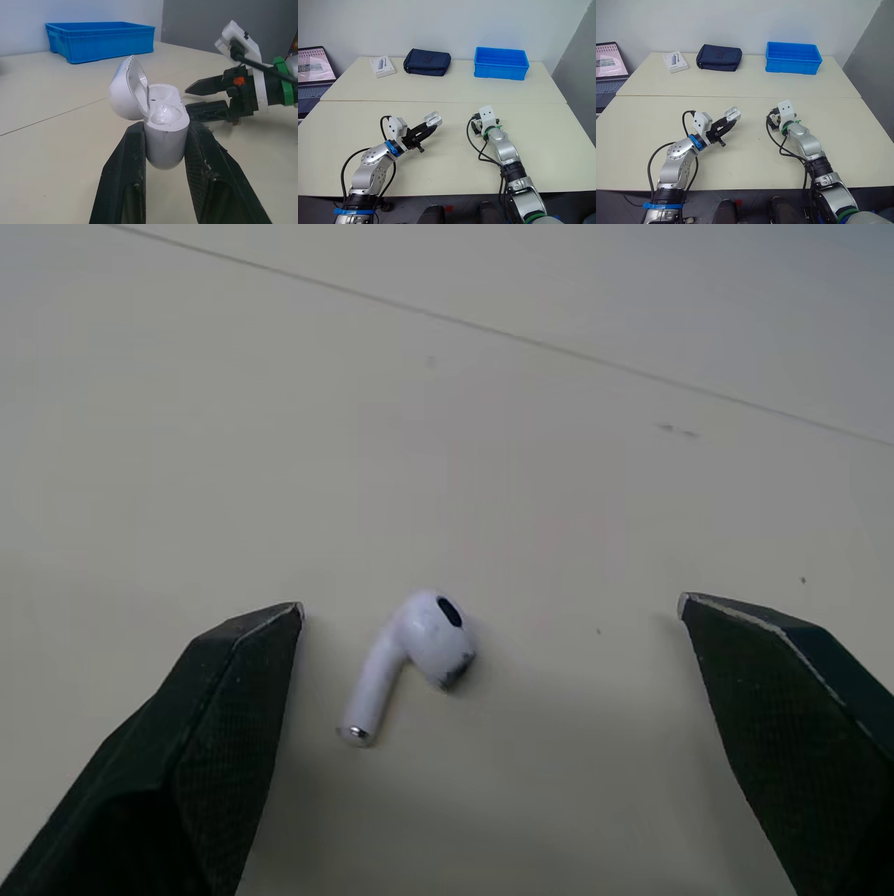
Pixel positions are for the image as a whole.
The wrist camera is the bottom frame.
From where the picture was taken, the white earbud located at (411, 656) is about 97 millimeters away.
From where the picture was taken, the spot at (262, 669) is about 79 millimeters away.
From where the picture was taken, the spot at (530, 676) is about 101 millimeters away.
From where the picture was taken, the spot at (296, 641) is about 97 millimeters away.
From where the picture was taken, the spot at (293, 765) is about 91 millimeters away.
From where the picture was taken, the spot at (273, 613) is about 84 millimeters away.
